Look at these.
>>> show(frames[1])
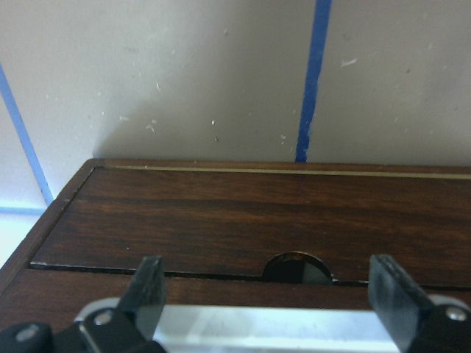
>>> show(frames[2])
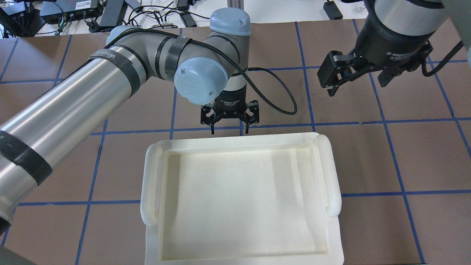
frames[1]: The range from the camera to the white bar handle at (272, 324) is 6.5 inches.
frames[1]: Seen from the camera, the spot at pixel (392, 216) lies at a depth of 9.3 inches.
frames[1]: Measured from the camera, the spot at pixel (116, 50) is 9.8 inches away.
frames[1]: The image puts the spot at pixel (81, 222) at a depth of 9.3 inches.
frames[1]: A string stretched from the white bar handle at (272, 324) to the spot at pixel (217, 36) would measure 7.3 inches.
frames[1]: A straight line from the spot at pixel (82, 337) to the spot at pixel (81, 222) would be 6.3 inches long.
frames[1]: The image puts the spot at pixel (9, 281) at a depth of 7.8 inches.
